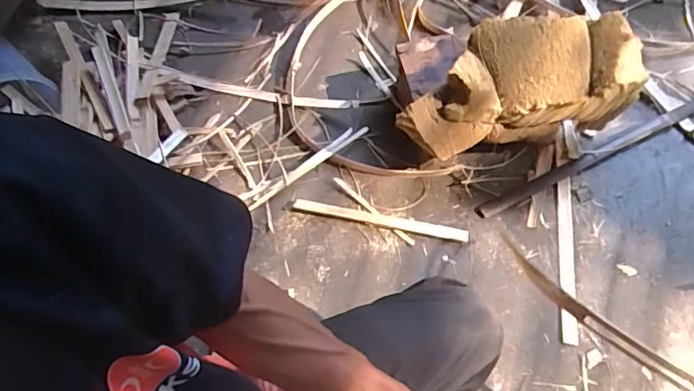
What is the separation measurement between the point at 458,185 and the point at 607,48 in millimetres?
303

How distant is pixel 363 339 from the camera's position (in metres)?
0.524

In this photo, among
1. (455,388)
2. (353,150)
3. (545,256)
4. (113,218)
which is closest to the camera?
(113,218)

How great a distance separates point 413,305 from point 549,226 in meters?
0.393

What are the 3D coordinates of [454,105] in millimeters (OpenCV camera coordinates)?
(160, -135, 783)

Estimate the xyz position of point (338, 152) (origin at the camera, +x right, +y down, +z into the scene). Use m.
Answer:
(-0.014, -0.074, 0.913)

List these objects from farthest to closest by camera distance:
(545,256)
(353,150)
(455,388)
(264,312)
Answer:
1. (353,150)
2. (545,256)
3. (455,388)
4. (264,312)

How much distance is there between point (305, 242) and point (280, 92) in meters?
0.304

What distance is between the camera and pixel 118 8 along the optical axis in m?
1.046

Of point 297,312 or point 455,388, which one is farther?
point 455,388

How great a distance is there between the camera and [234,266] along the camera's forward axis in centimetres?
40.4

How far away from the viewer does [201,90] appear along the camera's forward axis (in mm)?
972

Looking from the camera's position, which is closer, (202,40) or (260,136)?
(260,136)

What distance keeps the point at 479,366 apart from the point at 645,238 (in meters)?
0.449

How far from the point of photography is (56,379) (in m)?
0.217

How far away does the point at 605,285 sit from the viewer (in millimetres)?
809

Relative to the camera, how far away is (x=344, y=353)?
446mm

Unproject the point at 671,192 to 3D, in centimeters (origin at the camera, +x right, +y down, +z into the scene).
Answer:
(54.1, -0.5, 87.4)

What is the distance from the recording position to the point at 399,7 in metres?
1.064

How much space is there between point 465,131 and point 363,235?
23.1 cm

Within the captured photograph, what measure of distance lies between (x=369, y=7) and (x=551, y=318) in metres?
0.693

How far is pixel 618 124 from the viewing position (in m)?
0.922

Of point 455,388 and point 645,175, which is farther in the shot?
point 645,175
